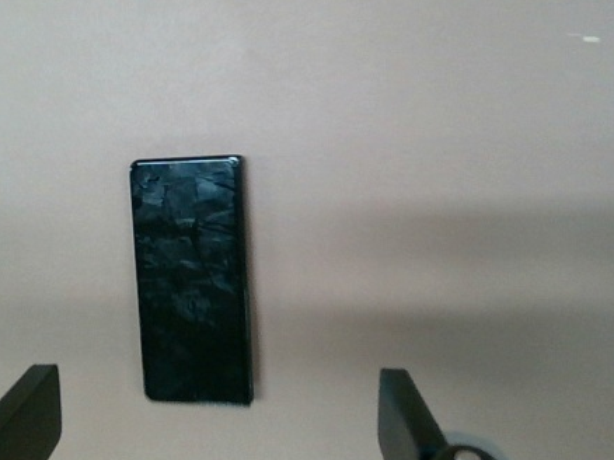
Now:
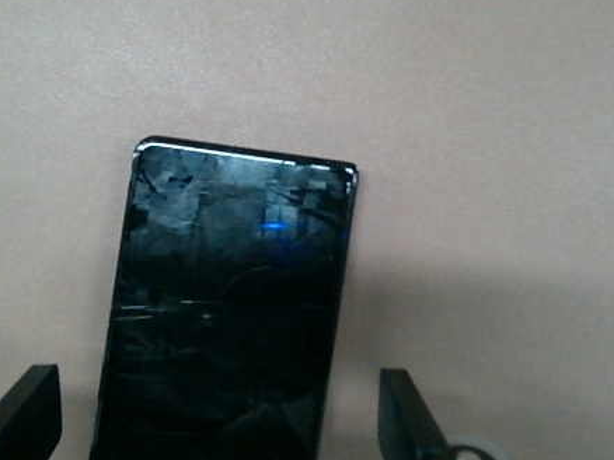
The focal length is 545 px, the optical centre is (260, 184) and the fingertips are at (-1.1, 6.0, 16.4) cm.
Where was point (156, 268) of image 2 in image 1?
[151, 225]
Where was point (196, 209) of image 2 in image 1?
[164, 193]
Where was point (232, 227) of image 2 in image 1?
[182, 198]
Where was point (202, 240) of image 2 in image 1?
[169, 207]
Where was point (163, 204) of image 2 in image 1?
[147, 193]
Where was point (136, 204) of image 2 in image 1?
[135, 195]
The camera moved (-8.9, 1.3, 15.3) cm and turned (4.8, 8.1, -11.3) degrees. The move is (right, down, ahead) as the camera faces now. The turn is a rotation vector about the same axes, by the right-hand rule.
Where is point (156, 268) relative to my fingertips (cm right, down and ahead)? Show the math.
Same point in image 1: (151, 225)
Lens distortion: small
Corrected for the turn = (151, 225) rotated by (-4.8, -8.1, 11.3) degrees = (56, 243)
Disparity in x = 56 - 156 = -100 px
Pixels from centre = 56 - 260 = -204 px
Depth = (focal length · move right - pixels from centre · move ahead) / disparity = (545 · (-8.9) - (-204) · 15.3) / (-100) = (-4850.5 - (-3121.2)) / (-100) = -1729.3 / (-100) = 17.3 cm
Right of the camera = (x - centre x) · depth / focal length = (156 - 260) · 17.3 / 545 = -3.3 cm
Down from the camera = (y - centre y) · depth / focal length = (268 - 184) · 17.3 / 545 = 2.7 cm
From the fingertips = (right, down, depth) - fingertips = (-3.3, 2.7, 17.3) - (-1.1, 6.0, 16.4) = (-2.2, -3.3, 0.9) cm
Between the fingers? no
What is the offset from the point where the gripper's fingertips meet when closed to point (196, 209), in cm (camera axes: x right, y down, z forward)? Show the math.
Same point in image 1: (164, 193)
Lens distortion: small
Corrected for the turn = (164, 193) rotated by (-4.8, -8.1, 11.3) degrees = (77, 212)
Disparity in x = 77 - 196 = -119 px
Pixels from centre = 77 - 260 = -183 px
Depth = (focal length · move right - pixels from centre · move ahead) / disparity = (545 · (-8.9) - (-183) · 15.3) / (-119) = (-4850.5 - (-2799.9)) / (-119) = -2050.6 / (-119) = 17.2 cm
Right of the camera = (x - centre x) · depth / focal length = (196 - 260) · 17.2 / 545 = -2.0 cm
Down from the camera = (y - centre y) · depth / focal length = (209 - 184) · 17.2 / 545 = 0.8 cm
From the fingertips = (right, down, depth) - fingertips = (-2.0, 0.8, 17.2) - (-1.1, 6.0, 16.4) = (-0.9, -5.2, 0.8) cm
Between the fingers? no
